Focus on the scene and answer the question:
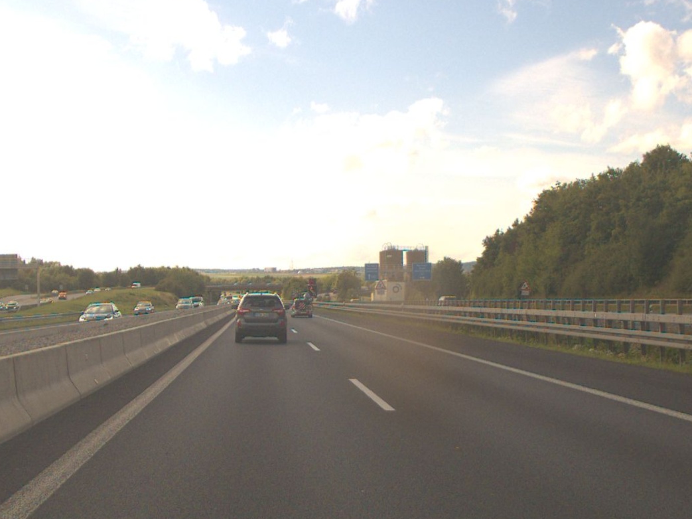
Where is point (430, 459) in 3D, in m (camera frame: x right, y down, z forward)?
(0.83, 1.86, 10.47)

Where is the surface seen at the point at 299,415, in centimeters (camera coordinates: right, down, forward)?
(-62, 200, 1428)

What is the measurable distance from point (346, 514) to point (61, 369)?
8567 mm

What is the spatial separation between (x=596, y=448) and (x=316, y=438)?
3.02 meters

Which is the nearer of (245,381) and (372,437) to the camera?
(372,437)

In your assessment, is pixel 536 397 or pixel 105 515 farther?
pixel 536 397

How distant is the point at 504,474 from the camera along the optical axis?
968 cm

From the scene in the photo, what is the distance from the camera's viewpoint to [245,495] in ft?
27.2

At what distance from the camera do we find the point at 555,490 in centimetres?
875

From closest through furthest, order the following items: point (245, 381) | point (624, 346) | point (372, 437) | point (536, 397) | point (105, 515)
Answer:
point (105, 515) → point (372, 437) → point (536, 397) → point (245, 381) → point (624, 346)

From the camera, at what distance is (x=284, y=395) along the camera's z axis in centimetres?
1724

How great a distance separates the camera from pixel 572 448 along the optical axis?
11197 millimetres

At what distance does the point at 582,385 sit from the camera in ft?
63.5

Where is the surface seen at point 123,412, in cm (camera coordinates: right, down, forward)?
(-303, 198, 1439)

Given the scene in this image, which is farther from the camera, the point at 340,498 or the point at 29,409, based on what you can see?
the point at 29,409

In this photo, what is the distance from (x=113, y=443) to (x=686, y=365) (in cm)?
1600

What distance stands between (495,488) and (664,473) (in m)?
1.79

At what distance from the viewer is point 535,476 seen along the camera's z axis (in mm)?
9346

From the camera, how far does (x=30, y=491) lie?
8426 mm

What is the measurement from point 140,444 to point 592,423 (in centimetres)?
589

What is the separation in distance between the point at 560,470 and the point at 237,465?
9.77 feet

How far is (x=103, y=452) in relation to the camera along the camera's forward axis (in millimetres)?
10651

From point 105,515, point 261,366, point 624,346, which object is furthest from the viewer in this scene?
point 624,346
